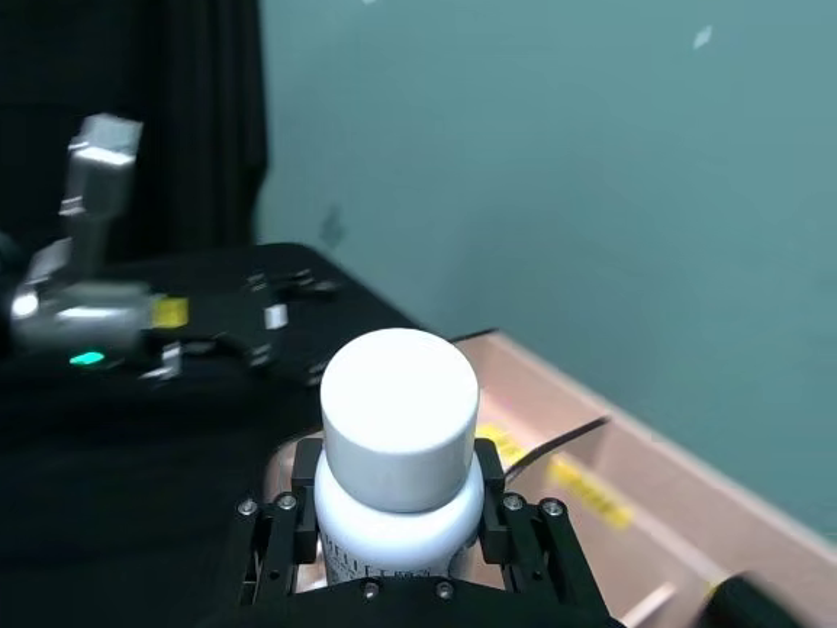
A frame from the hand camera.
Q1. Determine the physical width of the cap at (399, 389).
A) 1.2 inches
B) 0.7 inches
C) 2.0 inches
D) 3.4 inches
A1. A

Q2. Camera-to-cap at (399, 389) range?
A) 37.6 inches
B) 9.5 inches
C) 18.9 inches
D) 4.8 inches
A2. D

